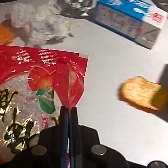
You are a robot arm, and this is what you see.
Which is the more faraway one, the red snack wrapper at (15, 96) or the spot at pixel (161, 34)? spot at pixel (161, 34)
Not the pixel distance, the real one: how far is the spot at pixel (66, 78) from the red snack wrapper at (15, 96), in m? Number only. 0.039
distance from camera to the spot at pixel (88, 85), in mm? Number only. 218
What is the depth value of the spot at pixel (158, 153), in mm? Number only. 178
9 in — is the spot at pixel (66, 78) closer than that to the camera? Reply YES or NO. YES
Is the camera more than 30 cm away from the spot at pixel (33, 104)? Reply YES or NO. NO
